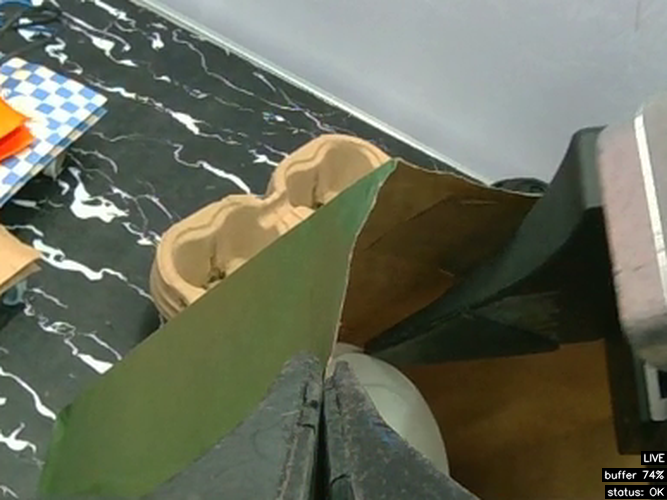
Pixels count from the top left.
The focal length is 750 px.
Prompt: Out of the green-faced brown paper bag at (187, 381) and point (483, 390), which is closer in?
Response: The green-faced brown paper bag at (187, 381)

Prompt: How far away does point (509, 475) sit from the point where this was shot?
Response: 31.1 cm

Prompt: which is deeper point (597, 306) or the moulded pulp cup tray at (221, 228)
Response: The moulded pulp cup tray at (221, 228)

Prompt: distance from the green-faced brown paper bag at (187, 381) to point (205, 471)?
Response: 11.1 cm

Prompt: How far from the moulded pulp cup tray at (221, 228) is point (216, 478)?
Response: 40.9 cm

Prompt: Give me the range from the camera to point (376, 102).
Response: 73.5 cm

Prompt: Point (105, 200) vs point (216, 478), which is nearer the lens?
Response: Point (216, 478)

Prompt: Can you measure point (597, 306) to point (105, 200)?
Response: 41.7 cm

